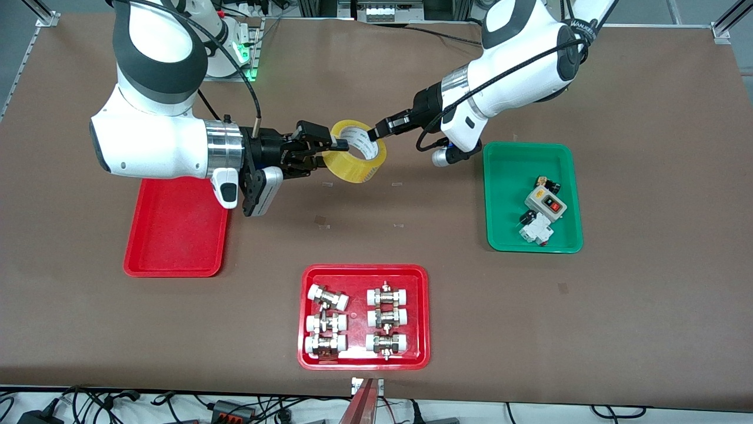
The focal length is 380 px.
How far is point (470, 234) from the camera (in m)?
1.098
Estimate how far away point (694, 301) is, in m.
1.034
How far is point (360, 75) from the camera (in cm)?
126.3
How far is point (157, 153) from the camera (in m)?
0.501
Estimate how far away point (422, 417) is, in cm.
94.5
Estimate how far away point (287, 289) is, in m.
1.048
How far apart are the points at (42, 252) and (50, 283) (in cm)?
10.2
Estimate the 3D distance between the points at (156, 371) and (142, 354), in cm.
5.9
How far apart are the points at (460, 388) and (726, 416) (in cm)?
66.6
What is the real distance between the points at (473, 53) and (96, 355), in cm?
142.0
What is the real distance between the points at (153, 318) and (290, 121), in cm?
68.4
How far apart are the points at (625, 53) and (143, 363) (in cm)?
173.7
